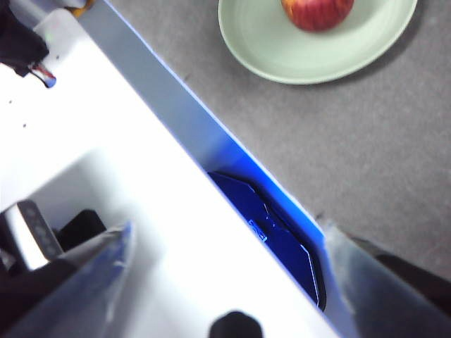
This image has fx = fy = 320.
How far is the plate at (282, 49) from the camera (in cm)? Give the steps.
True span ≈ 16.8 cm
Edges: (225, 42), (394, 42)
Apparent span = 394 - 225 = 169 px
Depth = focal length * true span / apparent span = 320 * 16.8 / 169 = 31.8 cm
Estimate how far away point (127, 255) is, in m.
0.12
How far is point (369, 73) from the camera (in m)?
0.32
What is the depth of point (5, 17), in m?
0.39
